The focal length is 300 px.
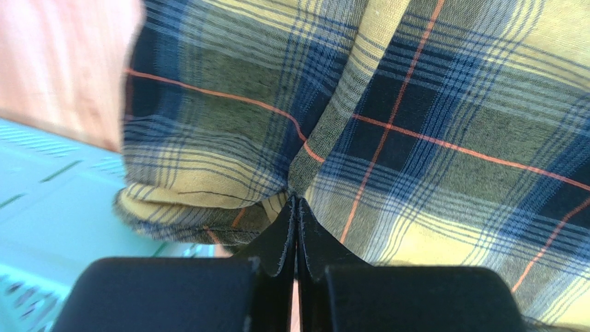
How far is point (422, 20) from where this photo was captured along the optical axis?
0.415 ft

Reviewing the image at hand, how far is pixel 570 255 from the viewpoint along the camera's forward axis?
167 mm

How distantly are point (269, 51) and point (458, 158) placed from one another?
11.0 cm

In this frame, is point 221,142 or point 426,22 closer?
point 426,22

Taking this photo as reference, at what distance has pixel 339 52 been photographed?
13.9 centimetres

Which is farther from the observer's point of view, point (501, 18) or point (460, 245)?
point (460, 245)

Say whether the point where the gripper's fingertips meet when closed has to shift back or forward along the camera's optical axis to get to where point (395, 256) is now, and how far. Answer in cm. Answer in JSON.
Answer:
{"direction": "forward", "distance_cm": 4.0}

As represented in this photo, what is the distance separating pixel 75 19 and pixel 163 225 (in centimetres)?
12.0

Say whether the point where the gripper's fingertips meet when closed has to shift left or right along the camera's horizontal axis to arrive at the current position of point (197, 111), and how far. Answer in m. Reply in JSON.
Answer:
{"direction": "left", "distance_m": 0.054}

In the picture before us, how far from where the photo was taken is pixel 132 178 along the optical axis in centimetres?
16.2

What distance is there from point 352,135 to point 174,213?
10.3cm

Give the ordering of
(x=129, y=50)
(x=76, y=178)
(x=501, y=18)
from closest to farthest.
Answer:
1. (x=501, y=18)
2. (x=129, y=50)
3. (x=76, y=178)

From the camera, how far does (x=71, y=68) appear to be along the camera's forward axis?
0.174m

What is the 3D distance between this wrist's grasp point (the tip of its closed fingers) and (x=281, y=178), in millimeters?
26

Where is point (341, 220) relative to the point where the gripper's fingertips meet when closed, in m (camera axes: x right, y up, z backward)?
(0.027, -0.013, -0.035)

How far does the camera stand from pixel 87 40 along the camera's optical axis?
0.163 m

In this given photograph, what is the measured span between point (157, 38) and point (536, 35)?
17.2cm

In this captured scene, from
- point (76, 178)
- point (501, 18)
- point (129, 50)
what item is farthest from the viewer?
point (76, 178)

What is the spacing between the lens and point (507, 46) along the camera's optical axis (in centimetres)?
12.7

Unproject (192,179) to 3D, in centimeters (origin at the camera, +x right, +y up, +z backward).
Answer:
(-5.7, -0.6, -16.0)

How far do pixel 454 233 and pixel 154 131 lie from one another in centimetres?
18.1

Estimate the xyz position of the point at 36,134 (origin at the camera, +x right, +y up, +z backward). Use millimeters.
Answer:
(-178, 23, -201)

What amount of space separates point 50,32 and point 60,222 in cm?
10.6

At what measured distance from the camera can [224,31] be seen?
0.141 metres

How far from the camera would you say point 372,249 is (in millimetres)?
190

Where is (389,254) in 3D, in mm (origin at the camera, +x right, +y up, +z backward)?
(57, -55, -190)

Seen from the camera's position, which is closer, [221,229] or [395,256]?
[221,229]
